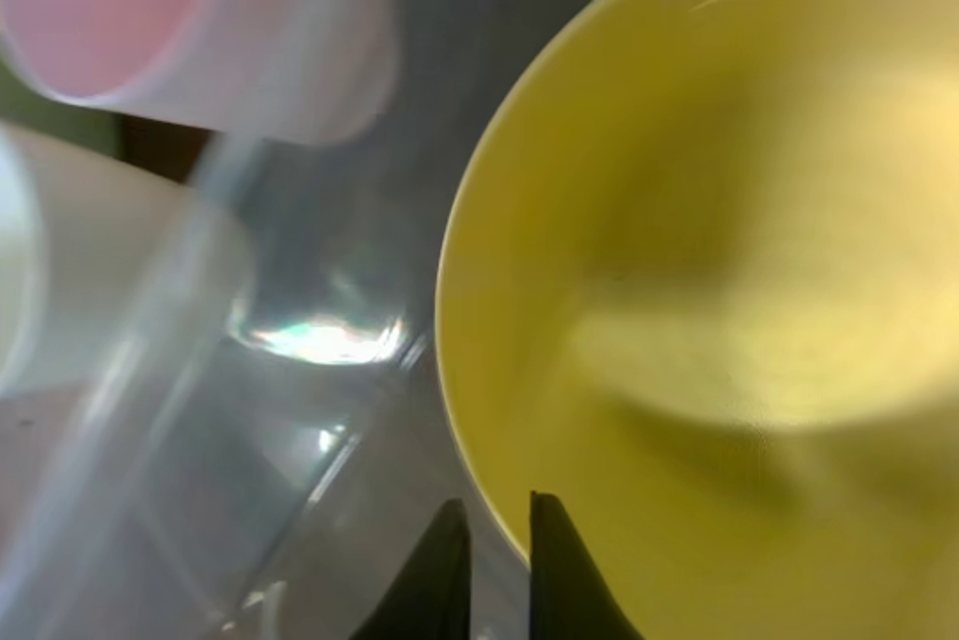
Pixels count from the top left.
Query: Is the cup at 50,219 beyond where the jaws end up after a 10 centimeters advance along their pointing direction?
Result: No
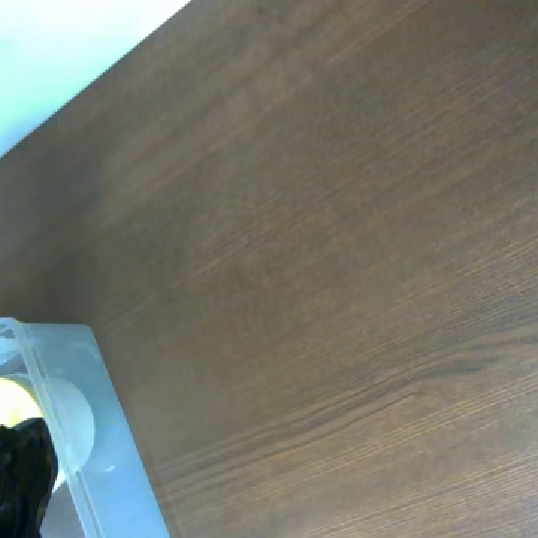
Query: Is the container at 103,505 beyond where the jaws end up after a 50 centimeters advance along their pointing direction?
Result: No
